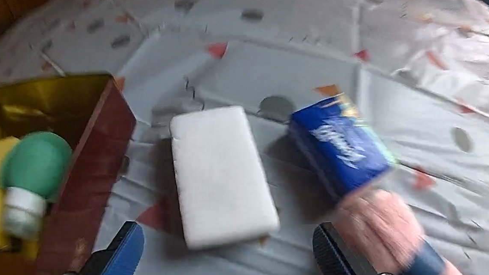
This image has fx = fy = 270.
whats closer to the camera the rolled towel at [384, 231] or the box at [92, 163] rolled towel
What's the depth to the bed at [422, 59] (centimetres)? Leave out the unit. 25.3
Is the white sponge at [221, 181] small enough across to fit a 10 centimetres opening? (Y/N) Y.
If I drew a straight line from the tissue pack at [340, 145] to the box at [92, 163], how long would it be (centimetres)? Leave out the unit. 16.5
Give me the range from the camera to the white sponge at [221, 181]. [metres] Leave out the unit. 0.164
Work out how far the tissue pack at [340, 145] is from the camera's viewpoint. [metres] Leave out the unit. 0.165
